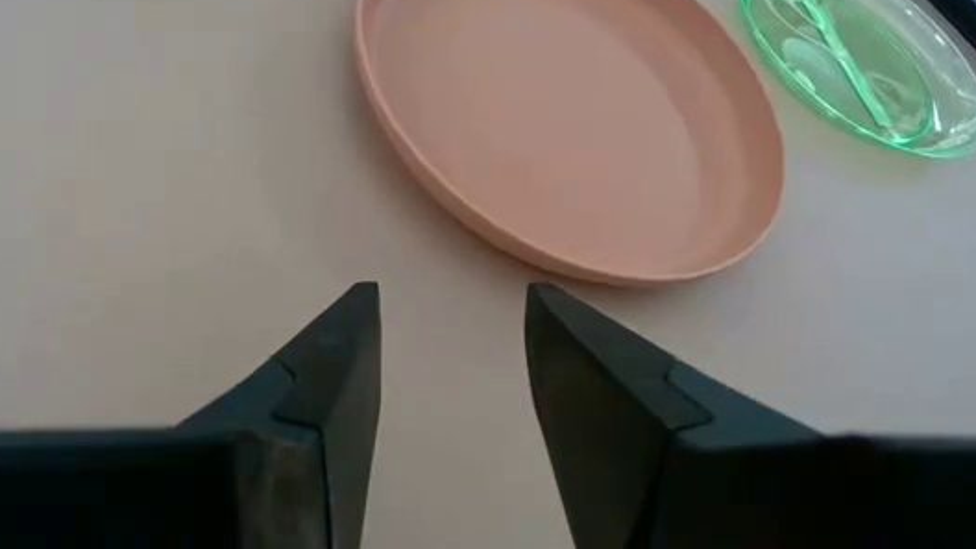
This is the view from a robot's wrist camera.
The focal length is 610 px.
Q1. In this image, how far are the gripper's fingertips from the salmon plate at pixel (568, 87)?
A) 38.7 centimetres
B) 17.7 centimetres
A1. B)

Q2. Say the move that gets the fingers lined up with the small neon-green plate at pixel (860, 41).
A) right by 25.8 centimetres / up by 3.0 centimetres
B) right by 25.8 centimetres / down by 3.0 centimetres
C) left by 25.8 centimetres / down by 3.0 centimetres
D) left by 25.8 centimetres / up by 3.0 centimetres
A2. A)

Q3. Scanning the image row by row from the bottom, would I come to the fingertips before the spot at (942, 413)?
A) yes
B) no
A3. B)

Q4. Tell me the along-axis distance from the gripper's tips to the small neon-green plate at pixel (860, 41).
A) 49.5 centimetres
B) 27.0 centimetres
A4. B)

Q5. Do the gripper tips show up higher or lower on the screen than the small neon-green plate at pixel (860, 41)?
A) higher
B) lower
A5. B)

